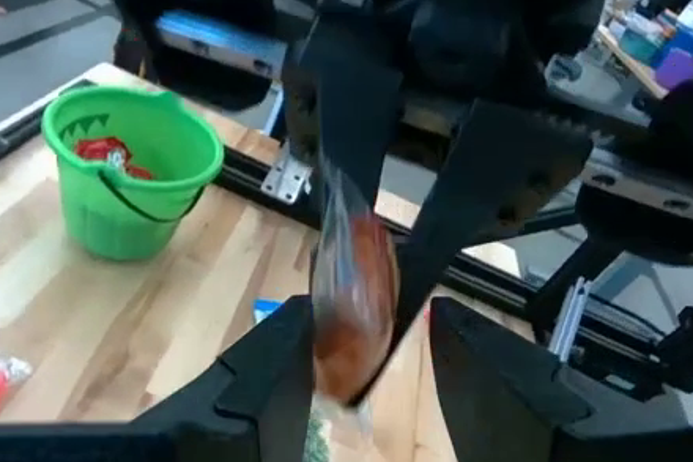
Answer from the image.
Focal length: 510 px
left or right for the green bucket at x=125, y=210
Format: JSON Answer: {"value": "left"}
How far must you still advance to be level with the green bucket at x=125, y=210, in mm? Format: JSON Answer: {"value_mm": 344}
